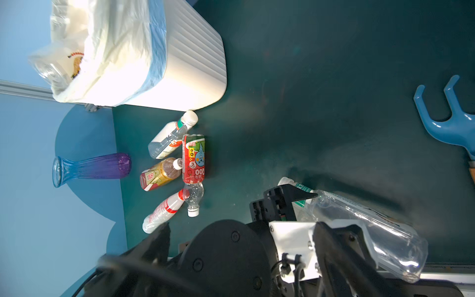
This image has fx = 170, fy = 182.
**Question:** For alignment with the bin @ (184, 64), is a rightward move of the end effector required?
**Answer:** nope

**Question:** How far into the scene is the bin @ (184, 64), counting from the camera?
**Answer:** 31.8 cm

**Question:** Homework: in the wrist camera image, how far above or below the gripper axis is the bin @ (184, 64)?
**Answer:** up 5.9 cm

